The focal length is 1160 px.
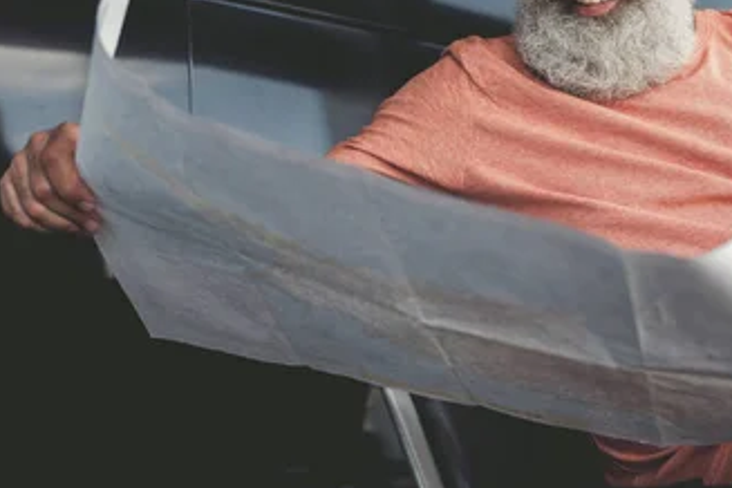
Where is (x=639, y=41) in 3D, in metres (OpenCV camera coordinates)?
(0.33, -0.25, 1.39)

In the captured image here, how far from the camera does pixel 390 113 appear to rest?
1.48 meters

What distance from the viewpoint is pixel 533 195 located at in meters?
1.32

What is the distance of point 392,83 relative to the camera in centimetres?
212

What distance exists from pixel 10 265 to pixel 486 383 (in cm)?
95

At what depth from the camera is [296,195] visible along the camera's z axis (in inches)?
25.9

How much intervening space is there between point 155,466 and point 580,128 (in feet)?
2.56

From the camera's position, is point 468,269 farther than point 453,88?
No

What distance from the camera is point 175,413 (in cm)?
171

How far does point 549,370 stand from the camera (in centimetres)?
74

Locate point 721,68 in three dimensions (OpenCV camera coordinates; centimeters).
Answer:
(45, -22, 143)

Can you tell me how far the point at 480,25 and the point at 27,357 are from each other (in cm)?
117

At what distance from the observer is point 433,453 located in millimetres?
1259

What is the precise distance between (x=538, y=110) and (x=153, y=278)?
2.24ft

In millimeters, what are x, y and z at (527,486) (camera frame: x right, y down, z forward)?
(170, 256, 1224)

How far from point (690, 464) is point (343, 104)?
110 cm

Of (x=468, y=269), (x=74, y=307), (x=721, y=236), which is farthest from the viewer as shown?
(x=74, y=307)

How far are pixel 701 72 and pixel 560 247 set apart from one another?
35.6 inches

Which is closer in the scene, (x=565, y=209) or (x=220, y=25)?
(x=565, y=209)

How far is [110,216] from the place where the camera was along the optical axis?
0.85 m

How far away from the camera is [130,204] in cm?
79

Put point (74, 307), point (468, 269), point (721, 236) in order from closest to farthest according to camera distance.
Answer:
point (468, 269) → point (721, 236) → point (74, 307)

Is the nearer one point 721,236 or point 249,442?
point 721,236
